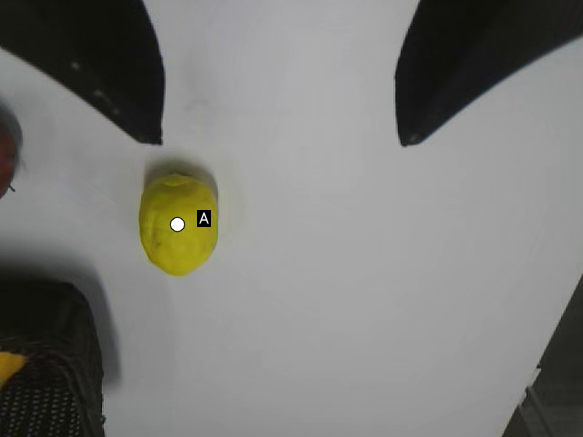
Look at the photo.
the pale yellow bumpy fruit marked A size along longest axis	8 centimetres.
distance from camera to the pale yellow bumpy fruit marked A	31 centimetres.
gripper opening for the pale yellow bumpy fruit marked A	5 centimetres.
